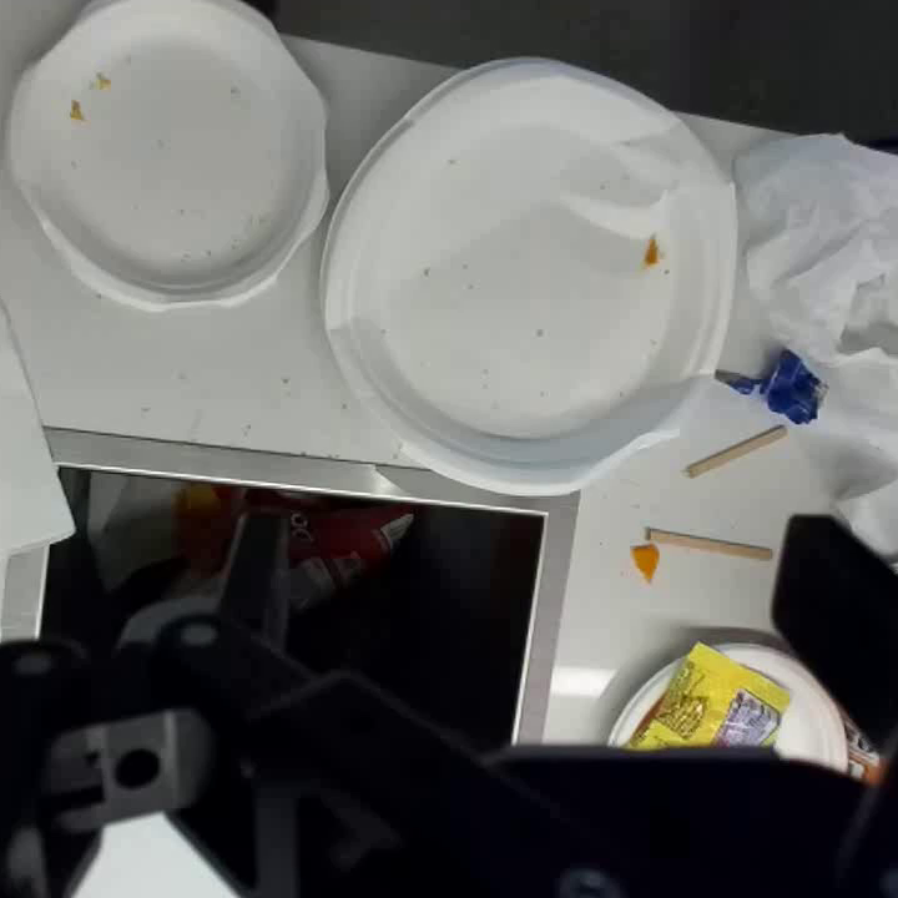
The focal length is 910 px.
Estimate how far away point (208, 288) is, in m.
0.442
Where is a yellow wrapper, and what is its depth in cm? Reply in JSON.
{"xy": [719, 709], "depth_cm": 51.0}
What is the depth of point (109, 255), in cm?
43.5
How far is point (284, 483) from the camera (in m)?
0.464
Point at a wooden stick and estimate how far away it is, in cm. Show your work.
Position in the image: (763, 438)
Edges: (686, 474), (786, 429)
Size in the image = sqrt((786 - 686)^2 + (474 - 429)^2) = 110 px
True size: about 6.4 cm
Distance = focal length * true size / size in the image = 910 * 6.4 / 110 = 52.9 cm
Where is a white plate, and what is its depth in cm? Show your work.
Position in the image: (170, 182)
Edges: (9, 154), (323, 154)
Size in the image = 323 - 9 = 314 px
True size: about 14.4 cm
Distance = focal length * true size / size in the image = 910 * 14.4 / 314 = 41.7 cm
